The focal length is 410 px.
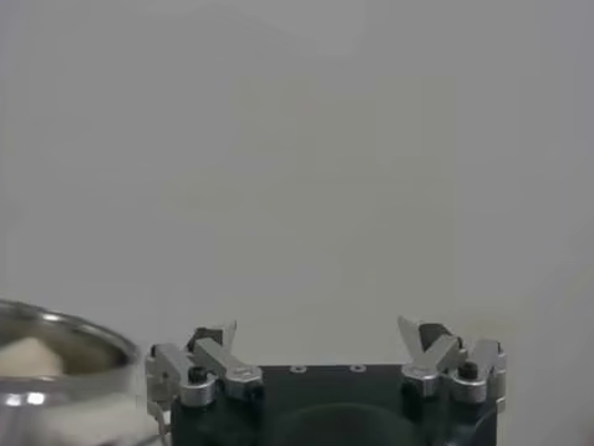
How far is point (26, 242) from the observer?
1.849 feet

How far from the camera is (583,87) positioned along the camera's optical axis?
58.3 cm

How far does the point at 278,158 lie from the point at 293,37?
0.538ft

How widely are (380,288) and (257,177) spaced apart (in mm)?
228

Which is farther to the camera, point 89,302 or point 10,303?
point 89,302

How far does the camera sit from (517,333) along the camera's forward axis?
23.30 inches

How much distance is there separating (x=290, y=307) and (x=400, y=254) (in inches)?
6.63

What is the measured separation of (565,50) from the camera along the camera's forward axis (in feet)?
1.900

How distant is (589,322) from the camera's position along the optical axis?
1.943ft

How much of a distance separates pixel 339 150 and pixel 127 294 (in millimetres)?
348

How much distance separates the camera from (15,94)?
555 millimetres

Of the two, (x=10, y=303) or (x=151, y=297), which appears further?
(x=151, y=297)

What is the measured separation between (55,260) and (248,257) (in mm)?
262

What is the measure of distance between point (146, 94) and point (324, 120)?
0.242m

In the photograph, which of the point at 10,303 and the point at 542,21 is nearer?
the point at 10,303

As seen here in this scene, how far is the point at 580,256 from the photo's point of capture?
23.45 inches

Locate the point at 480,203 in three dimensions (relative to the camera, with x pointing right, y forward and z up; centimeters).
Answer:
(25.8, 57.9, 2.7)

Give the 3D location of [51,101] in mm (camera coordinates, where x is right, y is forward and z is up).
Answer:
(-331, 560, 164)

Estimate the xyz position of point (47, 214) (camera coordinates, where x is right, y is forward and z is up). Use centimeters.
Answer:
(-34.0, 56.5, 1.1)

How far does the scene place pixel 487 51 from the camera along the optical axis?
1.883 ft

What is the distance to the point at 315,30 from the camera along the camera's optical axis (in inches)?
22.09
